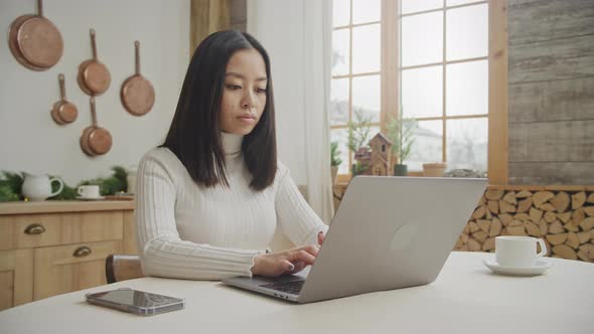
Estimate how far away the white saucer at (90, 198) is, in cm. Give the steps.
Edge pixels: (76, 198), (105, 198)
Actual size parallel to the image plane ~ 14.7 cm
Size in pixels = 105 - 76 = 29 px
Focal length ~ 520 px
Depth = focal length * actual size / size in pixels = 520 * 14.7 / 29 = 263.6 cm
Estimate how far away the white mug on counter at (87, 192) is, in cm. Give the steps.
Edge pixels: (76, 191), (100, 191)
Actual size parallel to the image plane ~ 11.9 cm
Size in pixels = 100 - 76 = 24 px
Depth = focal length * actual size / size in pixels = 520 * 11.9 / 24 = 257.8 cm
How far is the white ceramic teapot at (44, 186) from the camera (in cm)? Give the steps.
Edge pixels: (21, 186), (63, 189)
Actual size parallel to the image plane ~ 20.0 cm
Size in pixels = sqrt((63 - 21)**2 + (189 - 186)**2) = 42 px
Depth = focal length * actual size / size in pixels = 520 * 20.0 / 42 = 247.6 cm
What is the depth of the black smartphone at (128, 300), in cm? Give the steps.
Edge pixels: (91, 293), (178, 310)
Actual size parallel to the image plane ~ 13.5 cm
Size in pixels = sqrt((178 - 91)**2 + (310 - 293)**2) = 89 px
Depth = focal length * actual size / size in pixels = 520 * 13.5 / 89 = 78.9 cm
